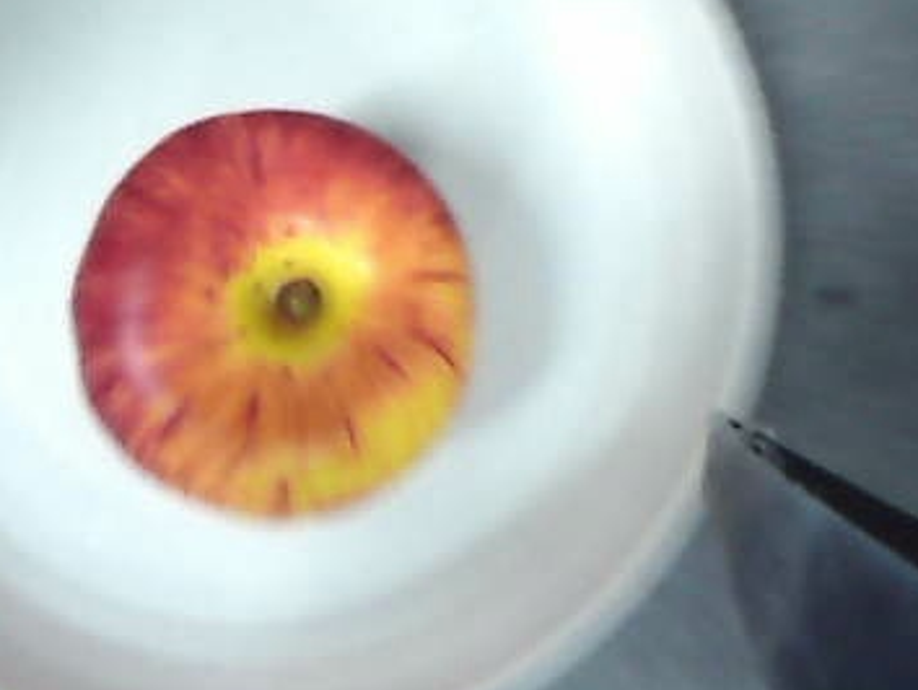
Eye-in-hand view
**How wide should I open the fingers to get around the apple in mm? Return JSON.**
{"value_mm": 63}

